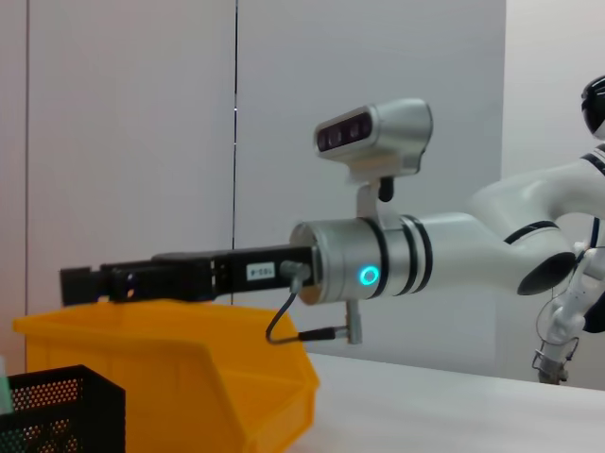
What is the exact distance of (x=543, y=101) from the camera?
7.279 ft

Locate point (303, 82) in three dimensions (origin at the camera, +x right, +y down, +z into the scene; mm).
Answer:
(12, -222, 870)

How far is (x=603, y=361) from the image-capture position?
2.266 metres

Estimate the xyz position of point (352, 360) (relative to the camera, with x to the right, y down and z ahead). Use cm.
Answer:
(8.0, 18.9, 82.7)

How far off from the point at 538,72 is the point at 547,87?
0.069 m

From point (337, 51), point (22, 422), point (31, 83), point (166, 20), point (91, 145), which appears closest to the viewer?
point (22, 422)

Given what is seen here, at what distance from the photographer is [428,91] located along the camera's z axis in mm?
808

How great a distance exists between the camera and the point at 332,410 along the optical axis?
24.56 inches

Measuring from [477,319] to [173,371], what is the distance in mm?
511

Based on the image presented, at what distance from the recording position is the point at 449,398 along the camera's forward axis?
26.41 inches

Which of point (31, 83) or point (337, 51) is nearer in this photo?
point (31, 83)

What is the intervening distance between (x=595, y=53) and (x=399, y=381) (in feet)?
6.391

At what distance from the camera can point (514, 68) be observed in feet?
7.368

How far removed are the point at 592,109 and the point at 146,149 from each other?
159.9 cm

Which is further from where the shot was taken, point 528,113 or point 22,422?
point 528,113

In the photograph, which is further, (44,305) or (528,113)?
(528,113)

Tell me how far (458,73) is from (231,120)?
0.345 meters

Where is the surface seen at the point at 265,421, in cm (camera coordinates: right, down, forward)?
(-2.2, 13.8, 41.6)

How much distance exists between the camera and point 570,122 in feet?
7.200

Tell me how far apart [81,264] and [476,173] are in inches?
20.43

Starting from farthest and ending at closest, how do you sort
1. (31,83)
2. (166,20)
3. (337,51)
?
(337,51), (166,20), (31,83)

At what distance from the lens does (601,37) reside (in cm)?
216.5

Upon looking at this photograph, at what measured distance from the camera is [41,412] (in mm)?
297
